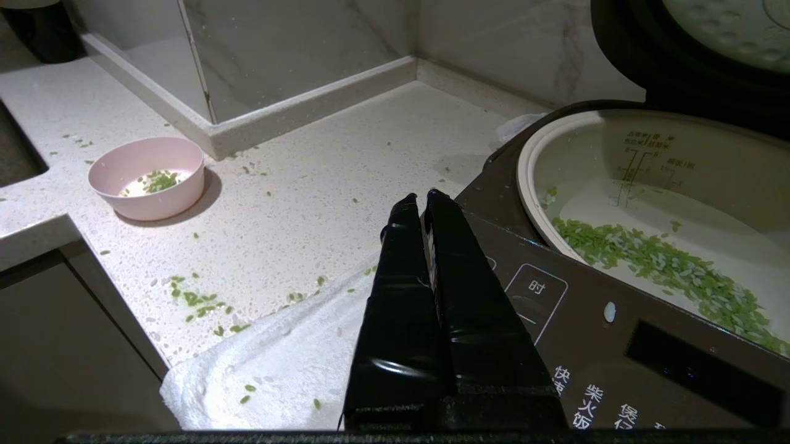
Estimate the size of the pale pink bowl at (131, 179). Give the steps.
Real size ≈ 11.9 cm
Edges: (89, 182), (203, 176)
Size in pixels = √((203 - 89)² + (182 - 176)²) = 114 px
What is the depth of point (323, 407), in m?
0.30
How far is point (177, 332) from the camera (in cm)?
34.7
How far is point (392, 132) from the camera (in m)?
0.61
